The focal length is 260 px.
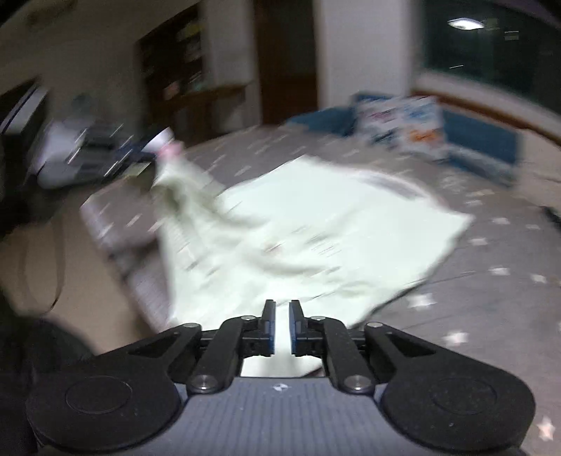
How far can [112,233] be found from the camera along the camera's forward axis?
42.0 cm

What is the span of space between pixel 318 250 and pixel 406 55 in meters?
2.11

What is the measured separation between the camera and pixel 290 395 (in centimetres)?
5.3

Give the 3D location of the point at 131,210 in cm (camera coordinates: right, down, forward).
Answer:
(-31.4, -6.7, 48.3)

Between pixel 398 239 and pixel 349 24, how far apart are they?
2260mm

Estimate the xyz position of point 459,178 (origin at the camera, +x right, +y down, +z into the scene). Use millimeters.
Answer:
(450, -162, 528)

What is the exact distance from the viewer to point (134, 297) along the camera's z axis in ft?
0.97

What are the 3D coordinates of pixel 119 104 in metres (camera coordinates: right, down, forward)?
(-2.898, -2.497, 3.558)

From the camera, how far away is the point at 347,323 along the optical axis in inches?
9.33

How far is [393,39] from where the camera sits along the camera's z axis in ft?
4.78

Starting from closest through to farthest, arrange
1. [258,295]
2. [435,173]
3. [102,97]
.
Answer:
1. [258,295]
2. [435,173]
3. [102,97]

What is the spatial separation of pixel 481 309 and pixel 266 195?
397mm

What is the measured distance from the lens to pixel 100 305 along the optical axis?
1.22 m

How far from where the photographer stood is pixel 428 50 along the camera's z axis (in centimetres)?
177.1

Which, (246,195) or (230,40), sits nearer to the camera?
(246,195)

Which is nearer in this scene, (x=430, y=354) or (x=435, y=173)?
(x=430, y=354)

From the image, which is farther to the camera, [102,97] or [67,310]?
[102,97]

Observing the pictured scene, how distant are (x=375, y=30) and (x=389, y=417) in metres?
2.41

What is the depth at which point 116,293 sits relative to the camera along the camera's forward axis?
1.29 m

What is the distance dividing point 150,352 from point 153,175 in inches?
11.03

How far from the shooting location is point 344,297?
0.27 m

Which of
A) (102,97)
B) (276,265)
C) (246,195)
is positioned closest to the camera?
(276,265)

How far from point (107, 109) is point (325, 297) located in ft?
16.61
